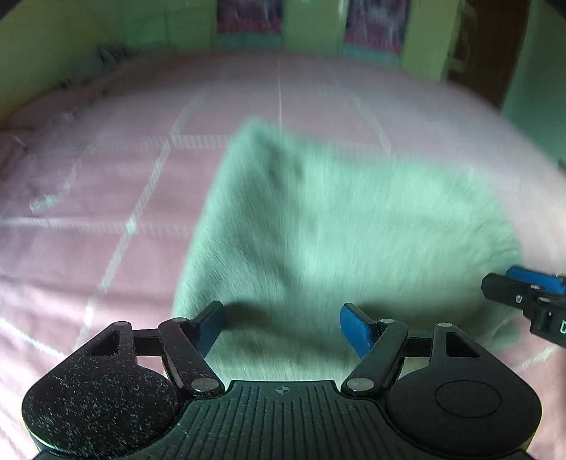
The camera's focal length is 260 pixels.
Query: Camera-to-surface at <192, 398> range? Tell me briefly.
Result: 0.06 m, roughly.
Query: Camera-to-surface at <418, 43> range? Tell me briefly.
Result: 1.29 m, roughly.
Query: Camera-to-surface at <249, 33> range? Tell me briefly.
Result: 1.30 m, roughly.
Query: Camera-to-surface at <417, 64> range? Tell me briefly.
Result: 1.42 m, roughly.
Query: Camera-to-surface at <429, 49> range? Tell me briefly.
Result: 1.31 m, roughly.
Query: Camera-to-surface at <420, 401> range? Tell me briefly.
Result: 0.05 m, roughly.
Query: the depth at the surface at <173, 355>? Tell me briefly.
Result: 0.07 m from the camera.
